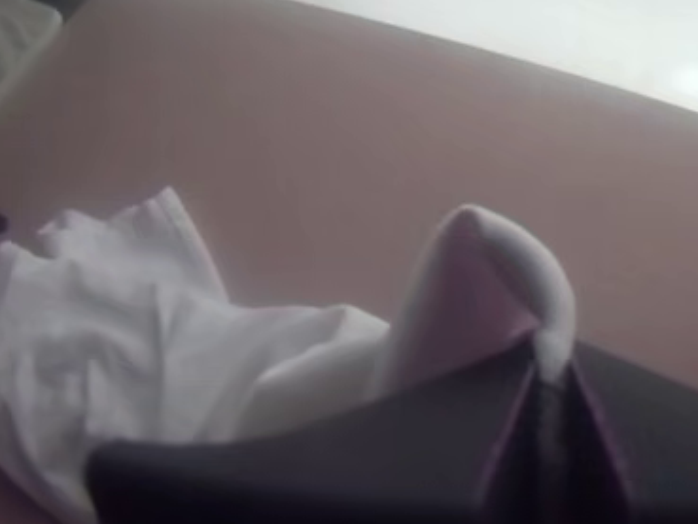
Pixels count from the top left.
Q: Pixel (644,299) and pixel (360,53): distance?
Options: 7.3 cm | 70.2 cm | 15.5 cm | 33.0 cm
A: 33.0 cm
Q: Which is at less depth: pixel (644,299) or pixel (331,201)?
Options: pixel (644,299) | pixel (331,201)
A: pixel (644,299)
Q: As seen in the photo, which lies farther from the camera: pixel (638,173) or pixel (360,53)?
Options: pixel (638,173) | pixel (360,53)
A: pixel (360,53)
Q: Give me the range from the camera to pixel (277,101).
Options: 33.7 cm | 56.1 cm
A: 56.1 cm
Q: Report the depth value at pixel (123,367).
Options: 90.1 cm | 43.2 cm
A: 43.2 cm
